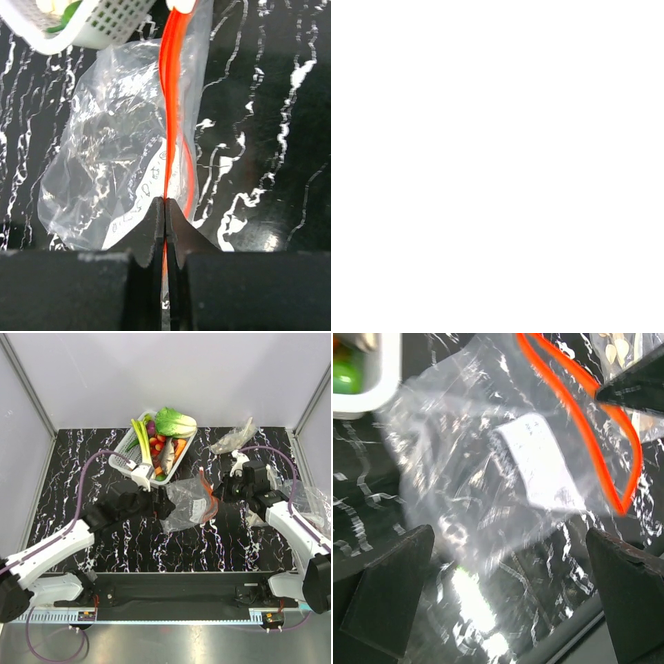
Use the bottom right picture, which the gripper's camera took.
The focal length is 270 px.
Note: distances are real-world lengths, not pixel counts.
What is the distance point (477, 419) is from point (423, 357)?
0.341ft

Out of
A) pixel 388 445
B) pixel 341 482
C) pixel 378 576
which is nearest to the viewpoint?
pixel 378 576

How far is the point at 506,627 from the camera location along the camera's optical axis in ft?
1.073

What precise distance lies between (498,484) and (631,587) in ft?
0.894

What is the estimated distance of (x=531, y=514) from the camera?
36.5cm

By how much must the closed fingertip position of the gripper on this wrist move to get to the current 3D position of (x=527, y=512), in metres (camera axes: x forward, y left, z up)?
(0.215, -0.034, 0.002)

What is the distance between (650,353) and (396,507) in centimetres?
29.0

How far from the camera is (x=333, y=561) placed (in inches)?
11.03

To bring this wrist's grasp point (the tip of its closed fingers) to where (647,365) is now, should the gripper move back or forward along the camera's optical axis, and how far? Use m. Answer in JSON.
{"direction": "forward", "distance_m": 0.063}

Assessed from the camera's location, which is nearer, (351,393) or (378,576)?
(378,576)

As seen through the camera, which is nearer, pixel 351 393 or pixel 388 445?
pixel 351 393

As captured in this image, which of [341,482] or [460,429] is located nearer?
[341,482]

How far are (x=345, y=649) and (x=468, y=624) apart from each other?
0.844 feet

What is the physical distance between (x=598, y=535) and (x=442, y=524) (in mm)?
225

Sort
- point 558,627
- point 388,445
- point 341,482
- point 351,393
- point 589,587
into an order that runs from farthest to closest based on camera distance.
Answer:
point 589,587 > point 558,627 > point 388,445 > point 341,482 > point 351,393

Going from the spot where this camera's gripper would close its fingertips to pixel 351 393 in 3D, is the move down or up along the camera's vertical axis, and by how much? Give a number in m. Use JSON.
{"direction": "up", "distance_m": 0.112}

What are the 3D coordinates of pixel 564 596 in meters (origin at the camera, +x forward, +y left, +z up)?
(0.361, -0.090, -0.133)

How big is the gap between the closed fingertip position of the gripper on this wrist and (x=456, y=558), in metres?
0.188

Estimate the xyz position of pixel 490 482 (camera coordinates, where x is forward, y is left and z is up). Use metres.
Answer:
(0.353, 0.010, 0.020)

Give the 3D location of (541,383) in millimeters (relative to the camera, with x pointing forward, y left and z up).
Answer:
(410, -67, 176)

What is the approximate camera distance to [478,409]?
0.366 metres

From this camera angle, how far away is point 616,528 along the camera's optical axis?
41.1 cm

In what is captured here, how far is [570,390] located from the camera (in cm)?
42.7

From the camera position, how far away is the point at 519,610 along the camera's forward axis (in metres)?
0.336

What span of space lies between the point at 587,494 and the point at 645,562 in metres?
0.325

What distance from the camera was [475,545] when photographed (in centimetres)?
33.2

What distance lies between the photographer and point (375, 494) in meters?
0.304
